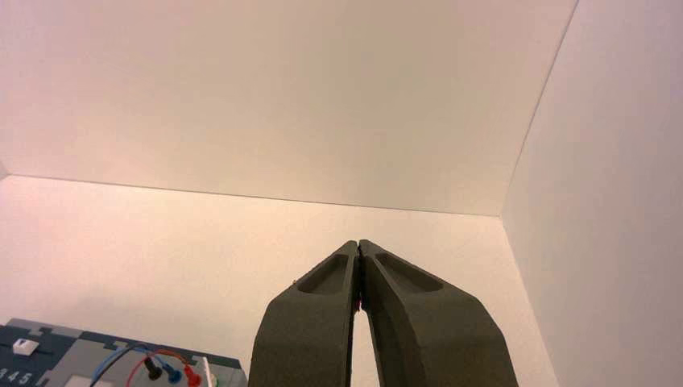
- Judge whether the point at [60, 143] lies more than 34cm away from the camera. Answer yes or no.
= Yes.
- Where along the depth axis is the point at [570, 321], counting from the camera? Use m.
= 0.437
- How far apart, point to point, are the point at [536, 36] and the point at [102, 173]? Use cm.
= 87.5
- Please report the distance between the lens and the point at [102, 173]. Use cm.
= 75.7
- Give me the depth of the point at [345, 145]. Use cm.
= 63.8
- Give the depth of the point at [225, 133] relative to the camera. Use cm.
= 65.8
